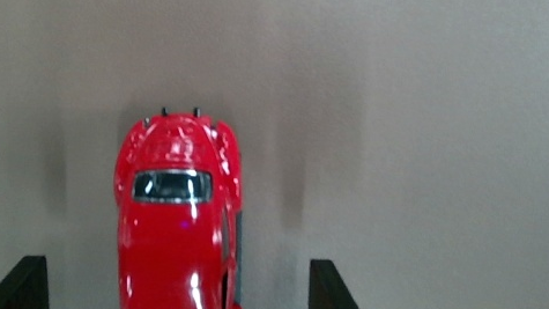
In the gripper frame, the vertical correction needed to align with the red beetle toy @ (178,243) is 0.02 meters up.
